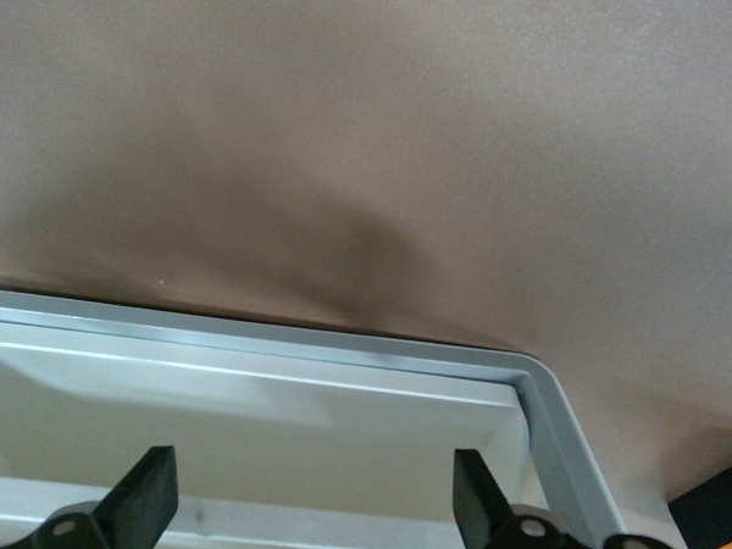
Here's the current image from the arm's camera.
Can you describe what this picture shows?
A close view of a whitish, grey-rimmed container against a brownish surface with soft shadows, with two black gripper fingers at the bottom.
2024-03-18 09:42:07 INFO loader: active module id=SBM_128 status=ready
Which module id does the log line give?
SBM_128
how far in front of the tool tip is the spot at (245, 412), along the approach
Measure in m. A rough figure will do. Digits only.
0.05
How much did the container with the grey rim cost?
Can't tell from the photo
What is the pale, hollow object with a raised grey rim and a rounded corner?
A plastic tray or bin
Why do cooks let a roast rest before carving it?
Resting helps the meat keep more of its juices when it is cut.
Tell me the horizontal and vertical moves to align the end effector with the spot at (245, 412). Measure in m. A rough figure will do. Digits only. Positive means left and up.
(0.03, 0.01)
